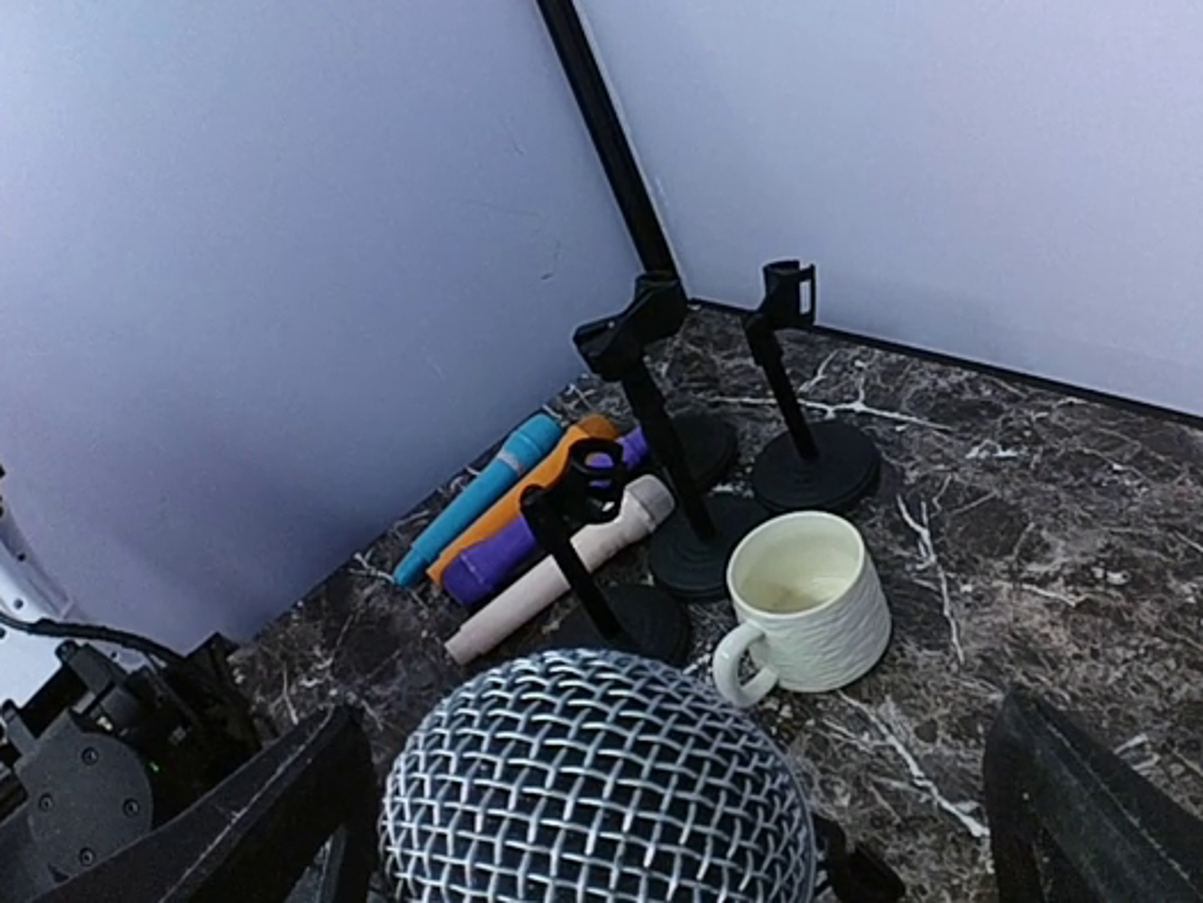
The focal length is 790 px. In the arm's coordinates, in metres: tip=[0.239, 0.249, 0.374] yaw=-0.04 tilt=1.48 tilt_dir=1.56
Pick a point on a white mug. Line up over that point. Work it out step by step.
White mug: pixel (826, 633)
Spot straight below the gripper: (683, 752)
Error right in the picture: about -0.002 m
Error up in the picture: about 0.249 m
Picture right, in the arm's axes = (cos(yaw), sin(yaw)) = (cos(-0.04), sin(-0.04)) = (0.999, -0.040)
Picture up, in the arm's axes = (-sin(yaw), cos(yaw)) = (0.040, 0.999)
Move = error right * picture right + error up * picture up = -0.002 * (0.999, -0.040) + 0.249 * (0.040, 0.999) = (0.008, 0.249) m
Goal = tip + move = (0.239, 0.249) + (0.008, 0.249) = (0.247, 0.498) m
Distance to move = sqrt(0.008^2 + 0.249^2) = 0.249 m
Already lined up (within 0.02 m)? 0.249 >= 0.02, so no
